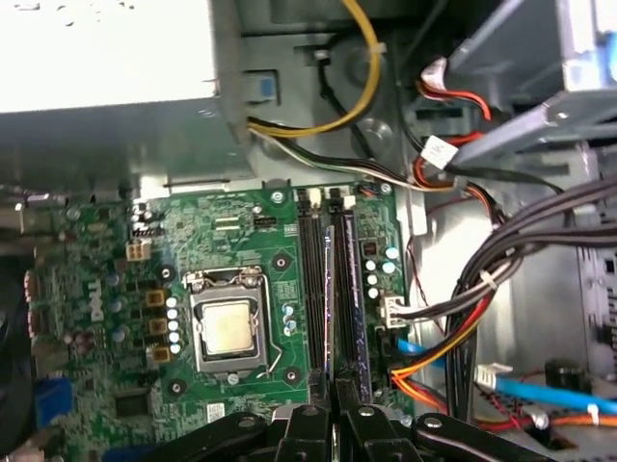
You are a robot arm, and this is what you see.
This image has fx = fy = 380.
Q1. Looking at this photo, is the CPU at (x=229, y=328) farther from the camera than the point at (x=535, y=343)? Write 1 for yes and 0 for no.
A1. 0

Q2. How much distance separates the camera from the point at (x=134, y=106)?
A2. roughly 0.113 metres

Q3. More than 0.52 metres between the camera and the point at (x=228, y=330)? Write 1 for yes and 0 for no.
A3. 0

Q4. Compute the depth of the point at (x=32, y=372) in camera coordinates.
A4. roughly 0.195 metres

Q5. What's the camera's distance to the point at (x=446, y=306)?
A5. roughly 0.209 metres

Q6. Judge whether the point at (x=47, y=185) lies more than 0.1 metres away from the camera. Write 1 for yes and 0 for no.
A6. 1

